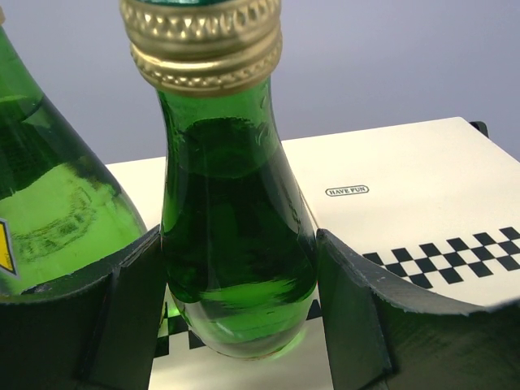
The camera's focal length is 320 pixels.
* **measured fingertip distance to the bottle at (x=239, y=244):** 4.3 cm
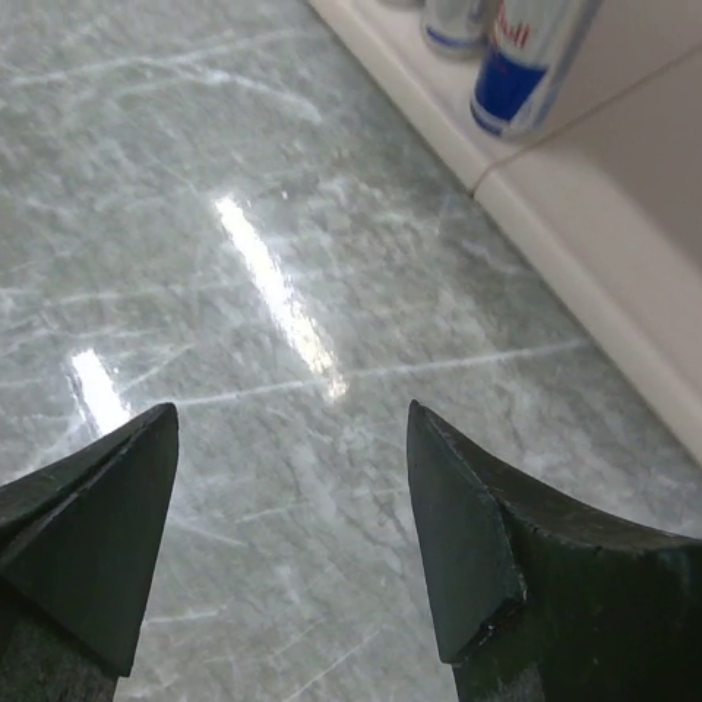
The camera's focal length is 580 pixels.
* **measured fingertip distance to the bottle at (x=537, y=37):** 28.4 cm
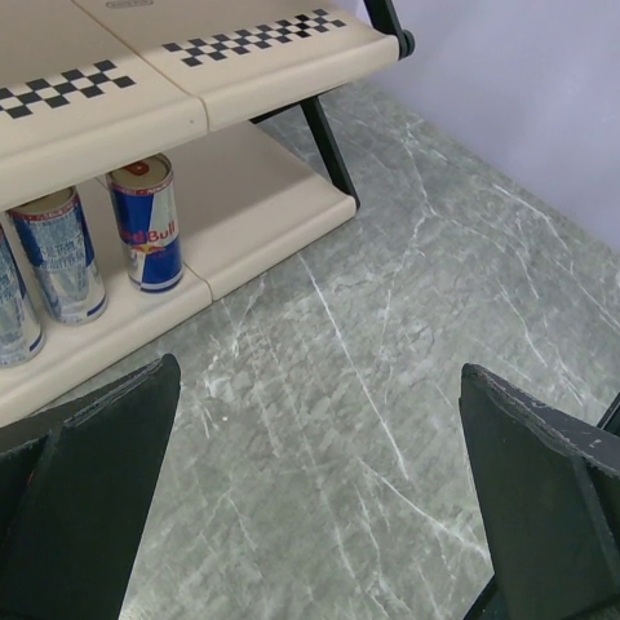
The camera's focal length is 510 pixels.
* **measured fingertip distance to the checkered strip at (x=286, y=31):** 41.2 cm
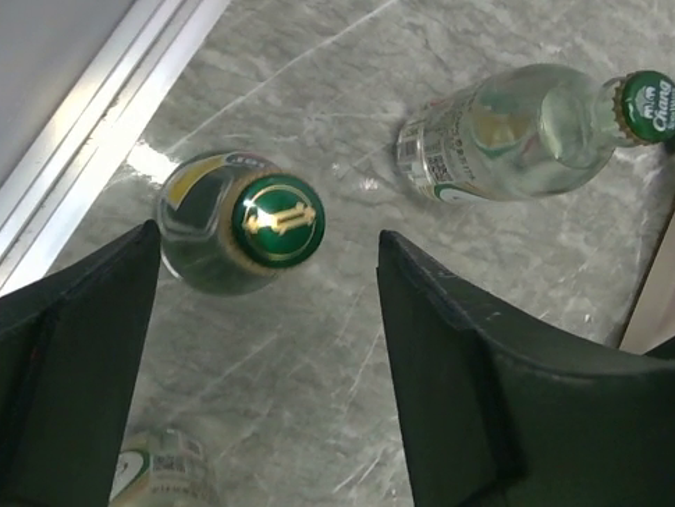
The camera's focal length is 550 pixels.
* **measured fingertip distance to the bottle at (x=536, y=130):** 14.4 cm
